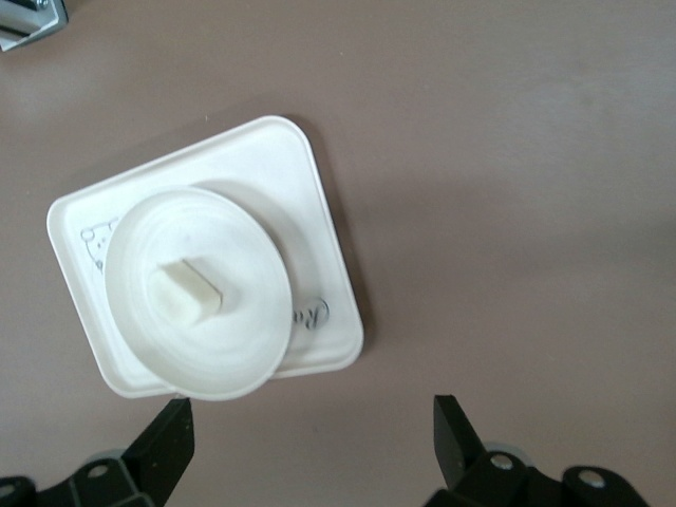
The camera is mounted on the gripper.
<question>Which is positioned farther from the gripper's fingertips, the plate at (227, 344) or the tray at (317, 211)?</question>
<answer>The plate</answer>
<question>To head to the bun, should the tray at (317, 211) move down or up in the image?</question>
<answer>Down</answer>
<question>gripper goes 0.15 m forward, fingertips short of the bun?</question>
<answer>Yes</answer>
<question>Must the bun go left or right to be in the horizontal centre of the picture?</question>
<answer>Right</answer>
